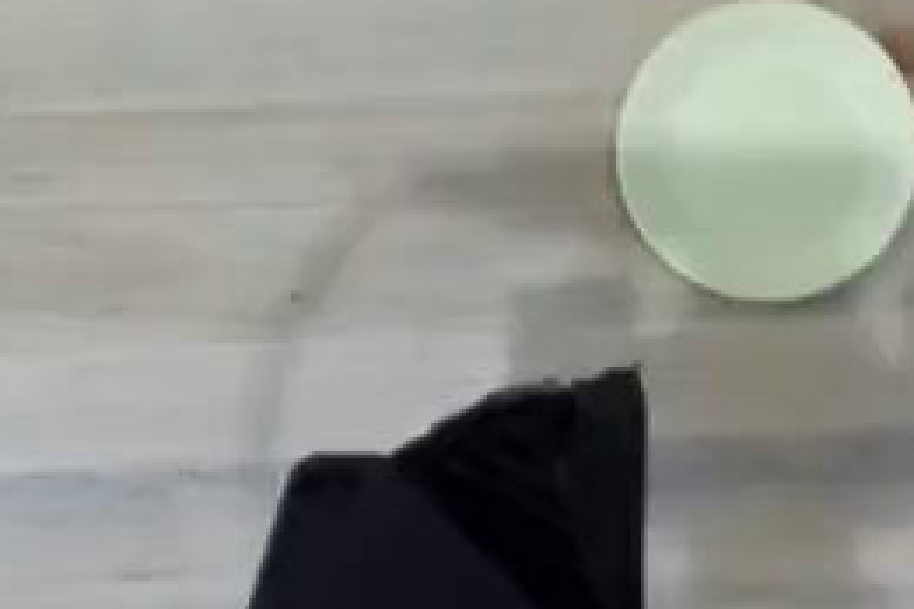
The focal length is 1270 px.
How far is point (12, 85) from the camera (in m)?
0.487
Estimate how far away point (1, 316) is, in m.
0.490
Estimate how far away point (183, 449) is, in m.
0.493
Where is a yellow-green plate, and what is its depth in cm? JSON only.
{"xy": [768, 124], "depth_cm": 48.7}
